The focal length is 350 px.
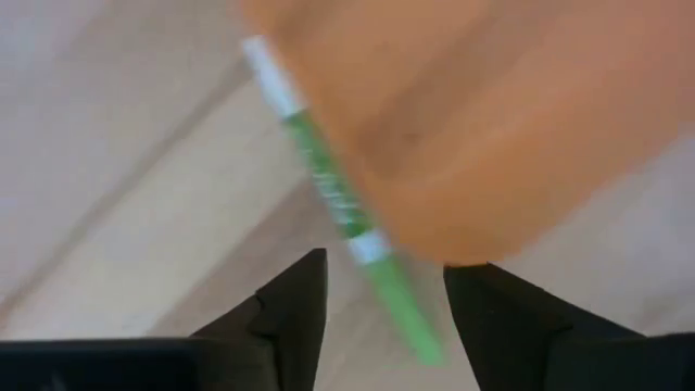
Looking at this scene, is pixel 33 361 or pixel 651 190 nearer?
pixel 33 361

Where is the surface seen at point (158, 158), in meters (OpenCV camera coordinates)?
(-0.073, -0.015, 0.132)

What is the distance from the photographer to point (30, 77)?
0.420 feet

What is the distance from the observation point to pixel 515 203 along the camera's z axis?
13.4 centimetres

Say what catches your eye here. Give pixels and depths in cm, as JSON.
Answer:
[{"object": "green marker", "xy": [338, 206], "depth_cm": 13.4}]

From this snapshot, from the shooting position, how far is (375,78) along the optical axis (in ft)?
0.426

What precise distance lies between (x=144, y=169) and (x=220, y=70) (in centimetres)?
4.8

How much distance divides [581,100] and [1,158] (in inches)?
8.64

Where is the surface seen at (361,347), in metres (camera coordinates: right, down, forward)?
(0.004, 0.060, 0.141)

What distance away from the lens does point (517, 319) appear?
0.067m

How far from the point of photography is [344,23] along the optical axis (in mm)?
128

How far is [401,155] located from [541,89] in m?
0.058

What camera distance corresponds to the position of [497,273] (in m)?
0.084

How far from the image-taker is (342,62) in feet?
0.423

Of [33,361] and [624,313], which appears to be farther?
[624,313]

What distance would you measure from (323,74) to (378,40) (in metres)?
0.024

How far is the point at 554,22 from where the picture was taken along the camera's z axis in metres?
0.129

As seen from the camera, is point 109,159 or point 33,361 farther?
point 109,159
